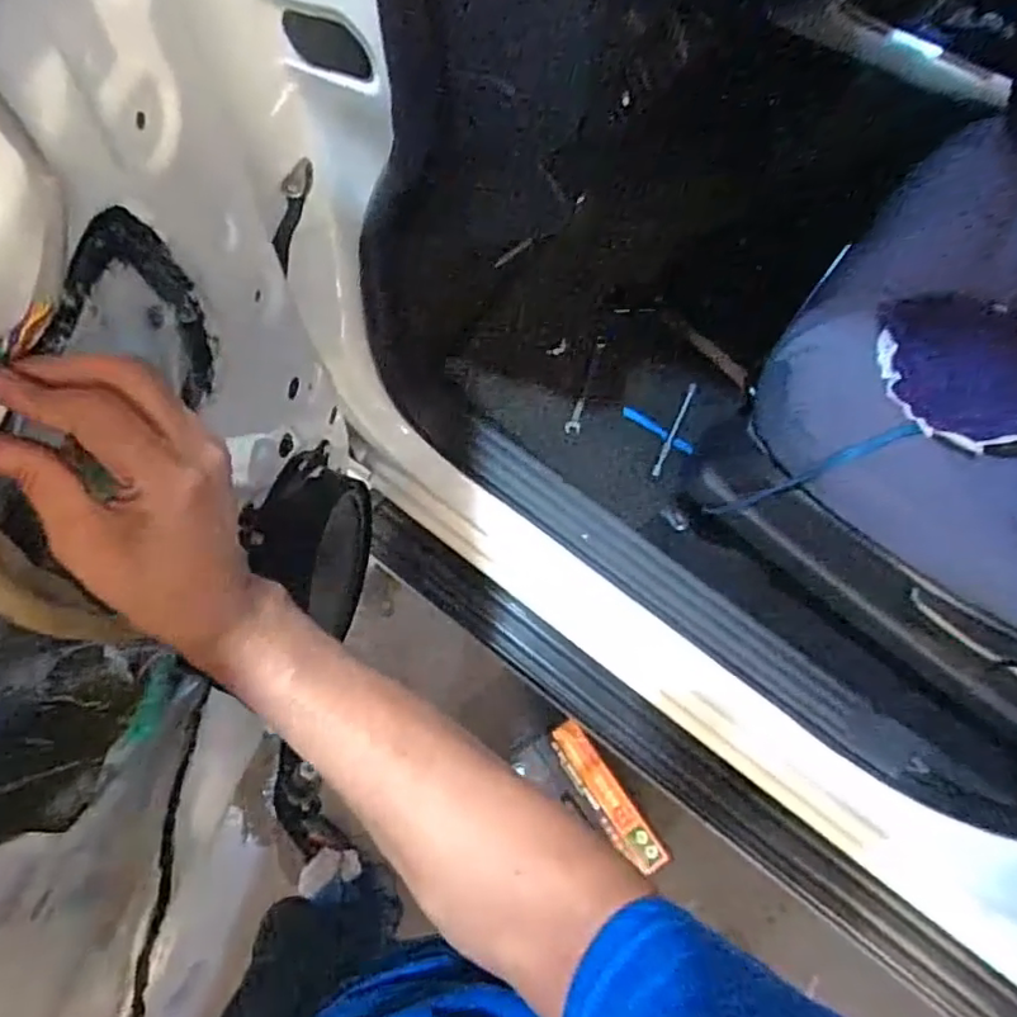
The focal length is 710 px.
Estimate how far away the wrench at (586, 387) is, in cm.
96.8
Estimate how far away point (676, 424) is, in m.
0.949
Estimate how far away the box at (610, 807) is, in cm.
113.9
